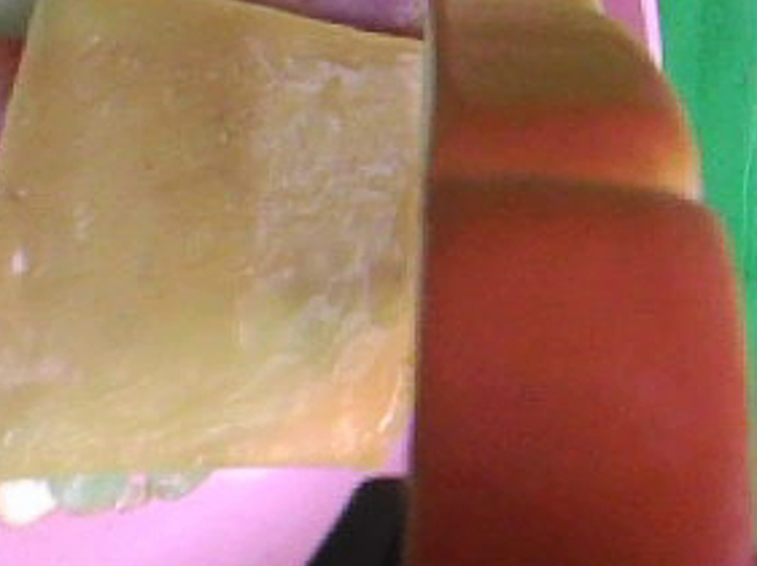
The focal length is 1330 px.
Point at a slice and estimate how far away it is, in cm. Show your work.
Location: (192, 278)
Edges: (159, 471), (259, 7)
Apparent size = sqrt((259 - 159)^2 + (471 - 7)^2) = 475 px
Physical size: about 8.2 cm
Distance = focal length * physical size / apparent size = 1330 * 8.2 / 475 = 23.0 cm
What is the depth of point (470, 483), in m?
0.069
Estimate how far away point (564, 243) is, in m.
0.075
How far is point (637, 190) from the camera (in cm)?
8.2
